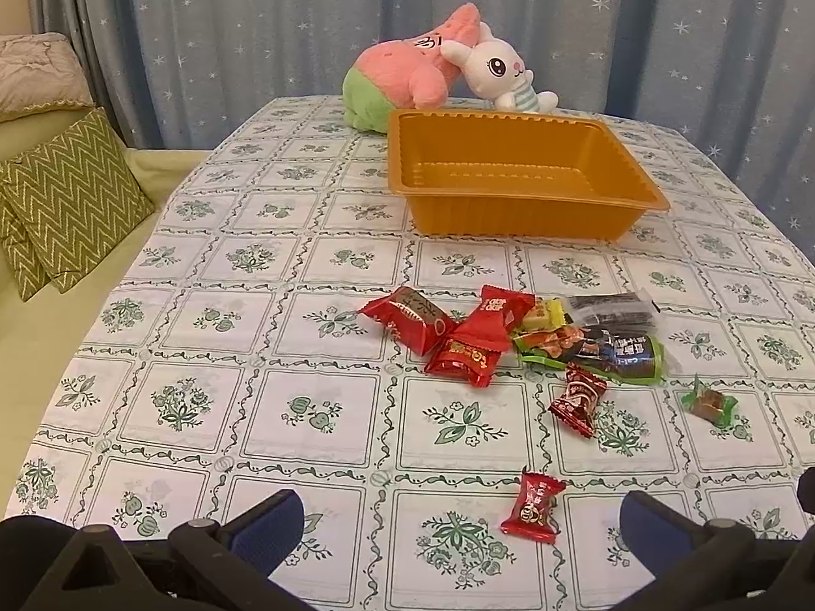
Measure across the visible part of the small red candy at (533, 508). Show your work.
Real size ≈ 3.8 cm
Edges: (527, 538), (542, 474)
Size in the image = √((542 − 527)² + (538 − 474)²) = 66 px
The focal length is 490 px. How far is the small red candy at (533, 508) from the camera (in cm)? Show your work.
Depth = focal length × real size ÷ size in the image = 490 × 3.8 ÷ 66 = 28.2 cm
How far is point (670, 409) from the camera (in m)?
0.34
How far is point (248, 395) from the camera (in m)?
0.32
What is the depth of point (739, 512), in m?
0.28
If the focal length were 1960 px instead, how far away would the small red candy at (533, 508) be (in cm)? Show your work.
Depth = focal length × real size ÷ size in the image = 1960 × 3.8 ÷ 66 = 112.8 cm
